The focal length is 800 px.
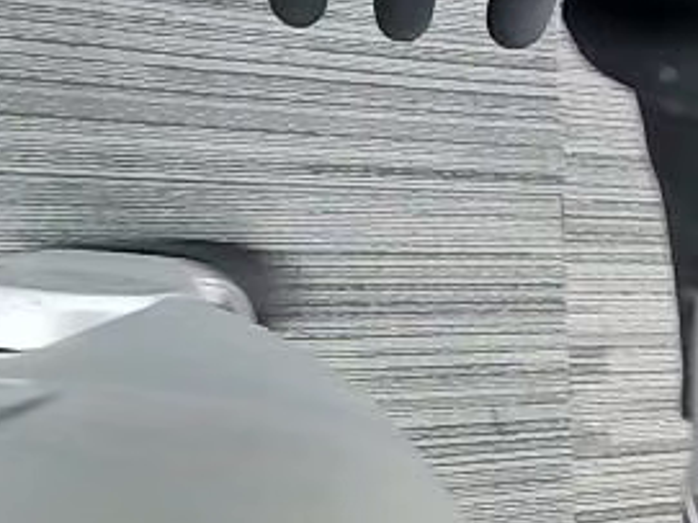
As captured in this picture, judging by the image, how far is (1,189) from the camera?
0.578 meters

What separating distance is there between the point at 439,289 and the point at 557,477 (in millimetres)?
197

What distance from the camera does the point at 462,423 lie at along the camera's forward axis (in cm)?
69.1

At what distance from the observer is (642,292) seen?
0.758m

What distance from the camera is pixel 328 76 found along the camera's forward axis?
2.172 ft

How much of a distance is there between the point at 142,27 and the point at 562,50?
378 millimetres

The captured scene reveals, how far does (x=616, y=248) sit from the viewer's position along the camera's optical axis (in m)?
0.752

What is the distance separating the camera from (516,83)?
2.372ft

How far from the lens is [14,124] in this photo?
0.582m

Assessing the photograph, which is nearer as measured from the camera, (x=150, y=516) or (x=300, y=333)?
(x=150, y=516)

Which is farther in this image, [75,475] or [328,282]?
[328,282]

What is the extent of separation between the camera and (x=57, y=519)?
14.2 centimetres

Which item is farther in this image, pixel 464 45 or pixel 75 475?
pixel 464 45

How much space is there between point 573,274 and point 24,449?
2.092ft

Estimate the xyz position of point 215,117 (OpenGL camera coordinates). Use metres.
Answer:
(-0.105, 0.114, -0.630)

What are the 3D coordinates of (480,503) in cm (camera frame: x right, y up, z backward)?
(11.0, -20.2, -69.3)

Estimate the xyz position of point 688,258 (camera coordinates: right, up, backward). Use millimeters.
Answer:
(31, 0, -74)

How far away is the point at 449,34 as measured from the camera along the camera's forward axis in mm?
702

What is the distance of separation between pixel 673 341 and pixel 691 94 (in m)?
0.765

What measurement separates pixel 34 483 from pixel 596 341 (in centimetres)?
65.5

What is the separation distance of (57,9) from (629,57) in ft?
1.991
